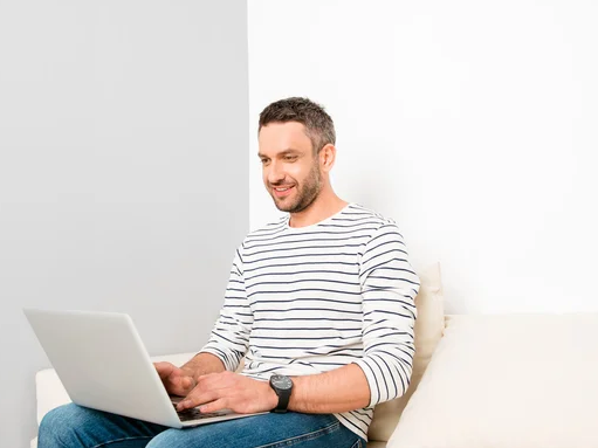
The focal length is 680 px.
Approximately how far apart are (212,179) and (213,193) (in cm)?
5

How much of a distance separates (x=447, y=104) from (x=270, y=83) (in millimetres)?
928

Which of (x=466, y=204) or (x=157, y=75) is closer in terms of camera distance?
(x=466, y=204)

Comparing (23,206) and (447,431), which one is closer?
(447,431)

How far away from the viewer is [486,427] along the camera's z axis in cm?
105

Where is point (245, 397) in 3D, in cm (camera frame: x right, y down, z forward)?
(-10, 31, 122)

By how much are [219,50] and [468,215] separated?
130cm

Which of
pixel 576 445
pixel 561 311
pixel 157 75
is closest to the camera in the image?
pixel 576 445

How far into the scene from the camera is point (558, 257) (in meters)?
1.44

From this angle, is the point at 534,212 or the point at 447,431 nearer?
the point at 447,431

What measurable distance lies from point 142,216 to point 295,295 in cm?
99

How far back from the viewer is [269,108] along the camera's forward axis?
5.40ft

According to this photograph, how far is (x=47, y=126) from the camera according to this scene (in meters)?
2.15

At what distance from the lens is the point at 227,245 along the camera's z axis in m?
2.53

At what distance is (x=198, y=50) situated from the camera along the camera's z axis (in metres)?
2.49

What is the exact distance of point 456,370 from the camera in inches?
47.3

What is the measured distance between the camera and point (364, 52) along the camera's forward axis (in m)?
2.01

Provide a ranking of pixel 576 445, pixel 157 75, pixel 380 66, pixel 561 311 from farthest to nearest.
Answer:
pixel 157 75 → pixel 380 66 → pixel 561 311 → pixel 576 445

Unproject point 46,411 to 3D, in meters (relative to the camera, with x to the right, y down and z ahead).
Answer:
(-0.67, 0.50, 1.81)

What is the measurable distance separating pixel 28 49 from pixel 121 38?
0.31 m

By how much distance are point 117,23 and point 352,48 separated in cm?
83

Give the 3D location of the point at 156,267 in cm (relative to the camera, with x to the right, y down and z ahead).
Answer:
(-49, 15, 234)

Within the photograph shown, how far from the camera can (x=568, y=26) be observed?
4.71ft
